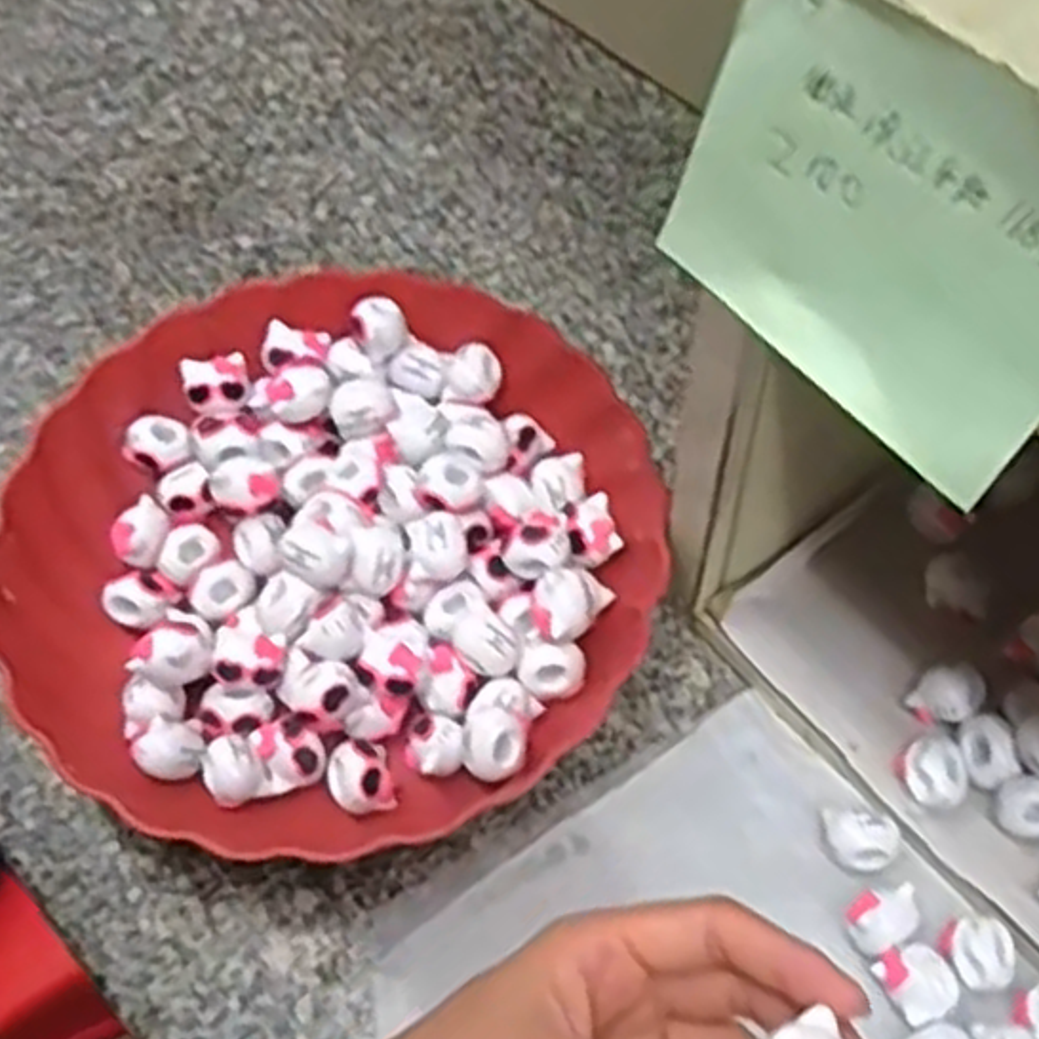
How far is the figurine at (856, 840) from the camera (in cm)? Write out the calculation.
Opposite edges: (822, 840), (902, 840)
Actual size ~ 2.8 cm
Apparent size = 902 - 822 = 80 px
Focal length ~ 1240 px
Depth = focal length * actual size / apparent size = 1240 * 2.8 / 80 = 43.4 cm
